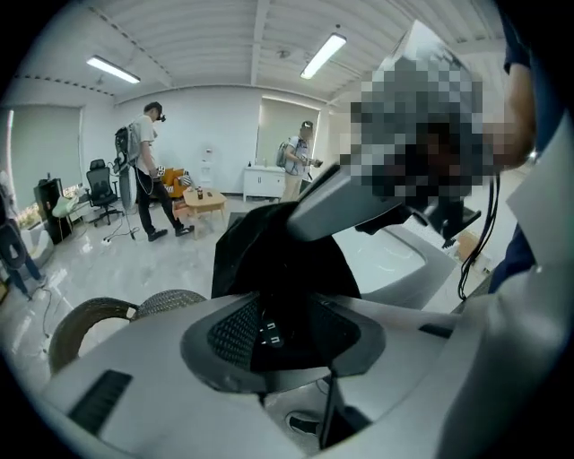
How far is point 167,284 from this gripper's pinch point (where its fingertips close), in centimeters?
139.9

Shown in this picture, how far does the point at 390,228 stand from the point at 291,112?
3788 millimetres

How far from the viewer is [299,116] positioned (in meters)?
2.987

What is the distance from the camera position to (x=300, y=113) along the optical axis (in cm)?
294.9

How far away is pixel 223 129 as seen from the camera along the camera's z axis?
104.01 inches

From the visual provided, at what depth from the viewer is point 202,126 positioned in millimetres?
2463

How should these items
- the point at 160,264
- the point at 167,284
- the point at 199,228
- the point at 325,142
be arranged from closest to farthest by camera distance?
1. the point at 167,284
2. the point at 160,264
3. the point at 199,228
4. the point at 325,142

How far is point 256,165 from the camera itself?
3.281m

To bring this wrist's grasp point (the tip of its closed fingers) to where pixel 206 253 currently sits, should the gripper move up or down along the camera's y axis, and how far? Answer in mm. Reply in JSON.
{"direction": "down", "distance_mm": 248}

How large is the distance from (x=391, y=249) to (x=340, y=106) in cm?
427.4

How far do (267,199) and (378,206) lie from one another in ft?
11.197

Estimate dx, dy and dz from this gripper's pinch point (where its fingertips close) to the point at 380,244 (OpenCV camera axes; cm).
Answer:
(36.6, 1.6, 34.7)

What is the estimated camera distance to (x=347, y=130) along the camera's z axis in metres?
3.399

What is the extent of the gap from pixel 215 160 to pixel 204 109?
51.12 inches

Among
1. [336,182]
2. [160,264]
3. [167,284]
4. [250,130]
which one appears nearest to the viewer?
[336,182]

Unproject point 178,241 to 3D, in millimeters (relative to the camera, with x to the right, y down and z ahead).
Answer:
(-1323, 192, 1452)

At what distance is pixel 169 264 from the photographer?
1112 mm

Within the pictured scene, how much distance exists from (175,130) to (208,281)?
11.780 feet

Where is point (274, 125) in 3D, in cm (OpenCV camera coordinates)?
(-23.1, -257.1, 295.4)

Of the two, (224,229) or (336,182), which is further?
(224,229)

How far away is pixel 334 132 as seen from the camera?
3.346 meters

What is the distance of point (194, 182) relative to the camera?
9.747 ft

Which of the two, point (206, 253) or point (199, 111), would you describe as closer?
point (206, 253)

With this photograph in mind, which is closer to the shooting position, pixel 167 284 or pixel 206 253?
pixel 167 284

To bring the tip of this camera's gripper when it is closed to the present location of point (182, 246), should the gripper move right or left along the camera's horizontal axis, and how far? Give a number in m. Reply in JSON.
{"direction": "left", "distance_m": 1.232}

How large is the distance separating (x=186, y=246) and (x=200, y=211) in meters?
0.461

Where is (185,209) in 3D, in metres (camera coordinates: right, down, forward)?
(-1.155, -0.201, 1.375)
